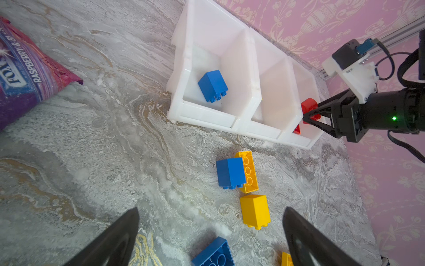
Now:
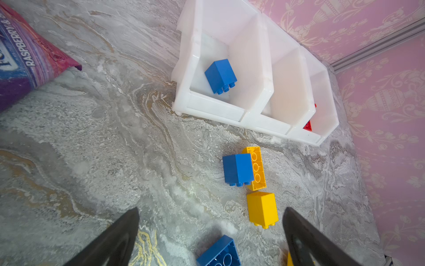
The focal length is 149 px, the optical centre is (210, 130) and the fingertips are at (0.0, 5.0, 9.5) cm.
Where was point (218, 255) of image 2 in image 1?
[212, 255]
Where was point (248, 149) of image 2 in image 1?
[240, 154]
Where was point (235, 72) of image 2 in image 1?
[226, 82]
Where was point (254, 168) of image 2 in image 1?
[246, 172]
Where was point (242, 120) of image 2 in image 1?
[233, 126]
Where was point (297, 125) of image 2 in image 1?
[286, 129]
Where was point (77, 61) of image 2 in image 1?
[79, 76]
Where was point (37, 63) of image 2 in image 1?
[44, 80]
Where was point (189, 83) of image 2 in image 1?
[182, 93]
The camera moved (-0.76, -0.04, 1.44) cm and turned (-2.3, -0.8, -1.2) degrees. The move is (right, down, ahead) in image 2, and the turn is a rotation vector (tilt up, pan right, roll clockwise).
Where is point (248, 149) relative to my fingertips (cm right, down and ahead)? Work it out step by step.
In image 1: (240, 154)
Lens distortion: small
Corrected for the turn = (240, 154) rotated by (2.3, 0.8, 1.2) degrees = (242, 149)
Shift in x = 242 - 248 = -6 px, too small to triangulate
Estimated depth ≈ 25.1 cm
Right of the camera ≈ 6.3 cm
Down from the camera ≈ 3.0 cm
Offset = (right, down, depth) - fingertips = (6.3, 3.0, 25.1) - (0.0, 5.0, 9.5) = (6.3, -2.0, 15.6) cm
Is that point where the fingertips would close? no
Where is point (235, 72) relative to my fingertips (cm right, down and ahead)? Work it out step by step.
In image 1: (226, 82)
Lens distortion: small
Corrected for the turn = (226, 82) rotated by (2.3, 0.8, 1.2) degrees = (229, 76)
Shift in x = 229 - 235 = -6 px, too small to triangulate
Estimated depth ≈ 27.0 cm
Right of the camera ≈ 4.5 cm
Down from the camera ≈ -9.9 cm
Offset = (right, down, depth) - fingertips = (4.5, -9.9, 27.0) - (0.0, 5.0, 9.5) = (4.5, -14.9, 17.5) cm
Is that point where the fingertips would close? no
